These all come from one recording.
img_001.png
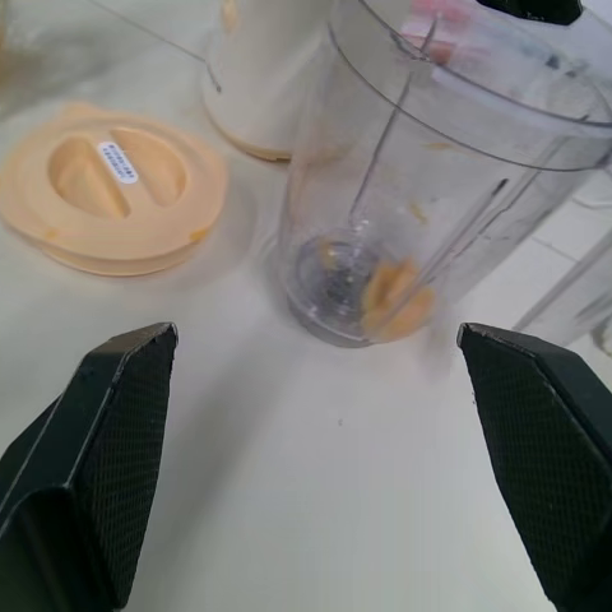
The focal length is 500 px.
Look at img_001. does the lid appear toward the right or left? left
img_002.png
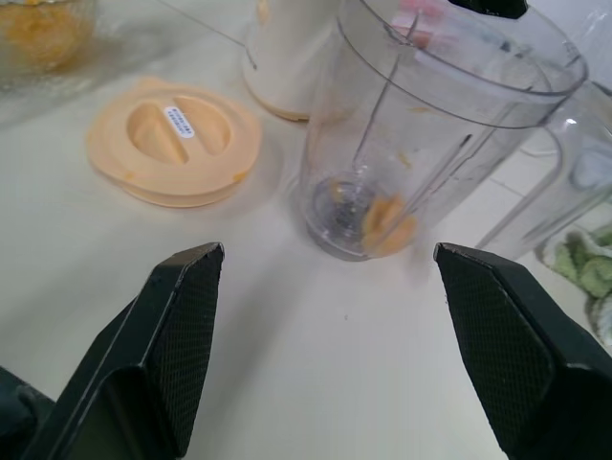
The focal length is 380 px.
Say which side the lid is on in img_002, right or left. left
